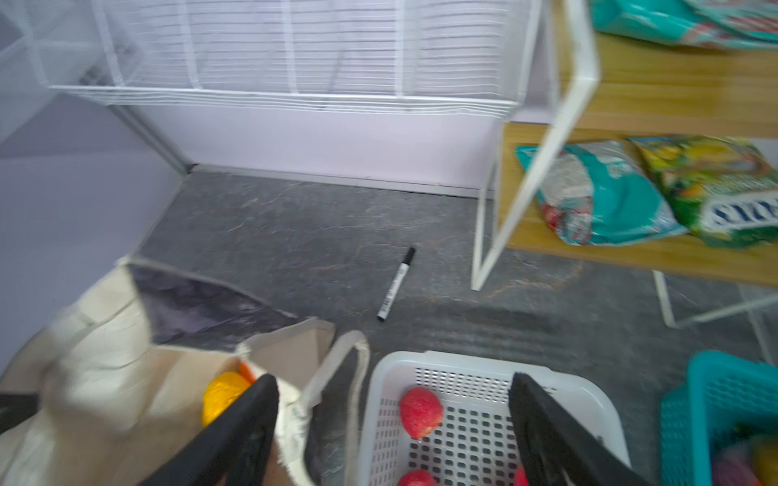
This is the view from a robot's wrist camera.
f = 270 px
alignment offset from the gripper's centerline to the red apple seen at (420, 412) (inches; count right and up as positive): [+1.4, -9.9]
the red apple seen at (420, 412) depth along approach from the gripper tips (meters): 0.148
